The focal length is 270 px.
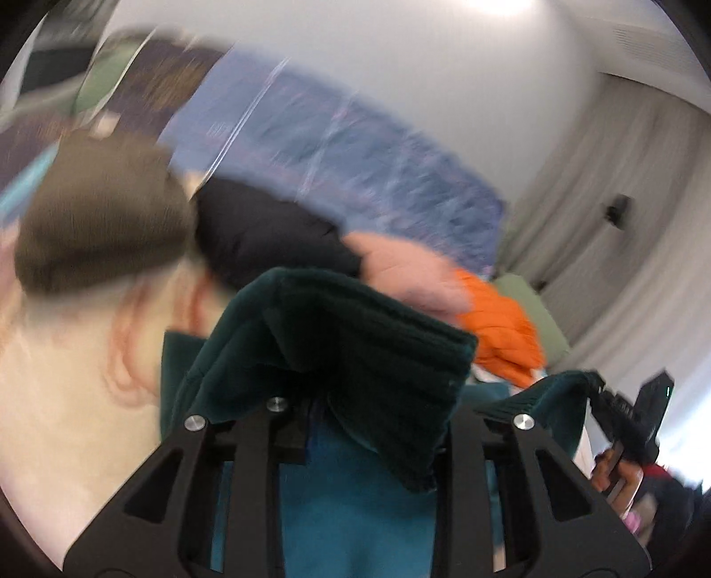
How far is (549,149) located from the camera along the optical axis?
1276 millimetres

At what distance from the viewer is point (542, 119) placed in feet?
3.749

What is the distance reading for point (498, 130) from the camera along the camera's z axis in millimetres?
1179

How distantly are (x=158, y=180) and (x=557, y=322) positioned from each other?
1.575m

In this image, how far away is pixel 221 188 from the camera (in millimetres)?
392

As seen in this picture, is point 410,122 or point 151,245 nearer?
point 151,245

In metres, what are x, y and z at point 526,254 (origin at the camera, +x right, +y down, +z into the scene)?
(1.023, -0.172, 1.399)

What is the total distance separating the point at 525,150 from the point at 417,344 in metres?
1.772

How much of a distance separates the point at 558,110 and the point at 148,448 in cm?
211.3

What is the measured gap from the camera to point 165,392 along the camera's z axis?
15.6 centimetres

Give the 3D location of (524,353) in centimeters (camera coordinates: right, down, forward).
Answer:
(35.5, 14.9, 48.4)

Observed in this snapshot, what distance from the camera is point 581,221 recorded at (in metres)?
1.097

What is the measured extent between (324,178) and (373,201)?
202 mm

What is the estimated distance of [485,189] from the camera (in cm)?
121.3

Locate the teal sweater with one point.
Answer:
(356, 356)

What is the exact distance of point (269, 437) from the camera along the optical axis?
65mm

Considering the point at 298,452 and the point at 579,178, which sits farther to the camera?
the point at 579,178

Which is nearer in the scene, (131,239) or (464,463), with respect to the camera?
(464,463)
